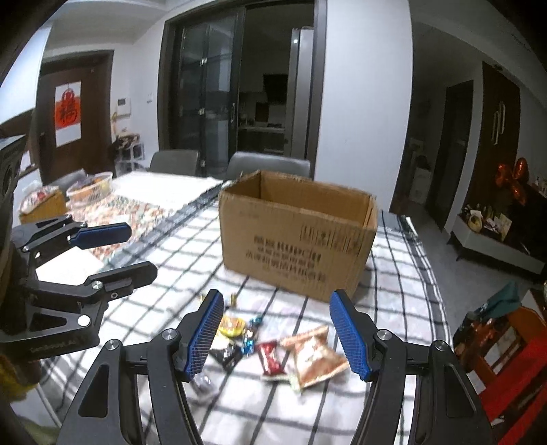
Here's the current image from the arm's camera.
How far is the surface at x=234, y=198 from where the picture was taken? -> 29.8 centimetres.
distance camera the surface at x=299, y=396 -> 19.8 centimetres.
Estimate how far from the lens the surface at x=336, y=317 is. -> 10.7 centimetres.
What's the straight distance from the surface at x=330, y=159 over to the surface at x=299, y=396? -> 142.5 centimetres.
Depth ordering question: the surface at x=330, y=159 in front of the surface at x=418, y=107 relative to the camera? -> Yes.
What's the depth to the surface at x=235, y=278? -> 37.2 centimetres.
